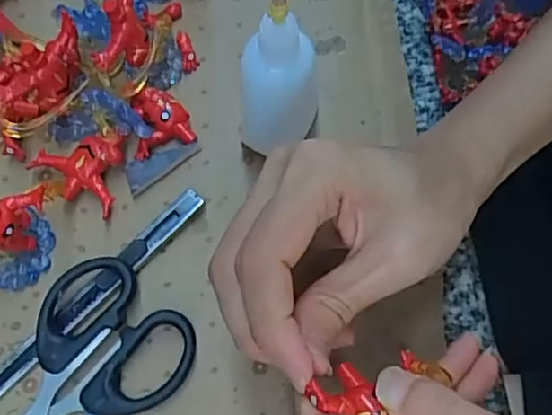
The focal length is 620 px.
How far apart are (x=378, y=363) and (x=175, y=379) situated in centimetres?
8.6

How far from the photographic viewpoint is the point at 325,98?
1.026 feet

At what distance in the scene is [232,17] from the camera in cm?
33.8

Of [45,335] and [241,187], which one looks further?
[241,187]

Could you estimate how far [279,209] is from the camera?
199 mm

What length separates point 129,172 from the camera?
0.30 metres

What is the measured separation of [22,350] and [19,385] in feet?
0.05

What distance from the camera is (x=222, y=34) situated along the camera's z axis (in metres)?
0.33

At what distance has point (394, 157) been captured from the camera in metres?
0.23

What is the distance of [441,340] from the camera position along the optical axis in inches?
10.73

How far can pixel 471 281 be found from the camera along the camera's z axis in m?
0.28

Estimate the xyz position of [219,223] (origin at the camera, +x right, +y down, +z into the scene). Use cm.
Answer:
(-2.7, 0.7, 29.3)

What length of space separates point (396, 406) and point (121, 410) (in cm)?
11.6

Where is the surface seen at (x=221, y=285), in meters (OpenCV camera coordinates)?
(-0.018, 0.026, 0.209)

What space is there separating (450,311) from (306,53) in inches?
5.10

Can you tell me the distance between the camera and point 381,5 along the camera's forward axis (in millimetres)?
343

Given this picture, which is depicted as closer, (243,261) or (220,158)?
(243,261)

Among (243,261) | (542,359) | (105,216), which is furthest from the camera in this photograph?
(542,359)

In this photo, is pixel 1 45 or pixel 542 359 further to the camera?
pixel 542 359

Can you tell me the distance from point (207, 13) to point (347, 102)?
0.309ft

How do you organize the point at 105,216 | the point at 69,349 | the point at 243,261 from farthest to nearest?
1. the point at 105,216
2. the point at 69,349
3. the point at 243,261

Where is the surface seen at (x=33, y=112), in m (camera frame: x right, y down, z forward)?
(-0.119, -0.047, 0.306)

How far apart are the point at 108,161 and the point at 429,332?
6.55 inches
